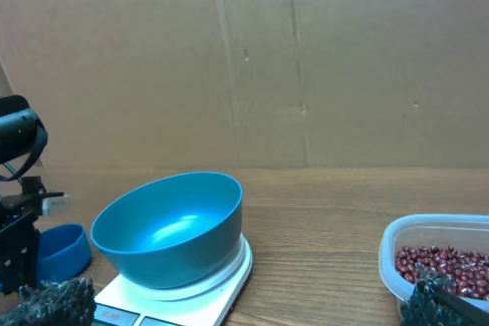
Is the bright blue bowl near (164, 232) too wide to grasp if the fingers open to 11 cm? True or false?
True

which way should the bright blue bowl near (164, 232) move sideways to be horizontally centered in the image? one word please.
right

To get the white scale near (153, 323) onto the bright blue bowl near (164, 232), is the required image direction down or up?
up

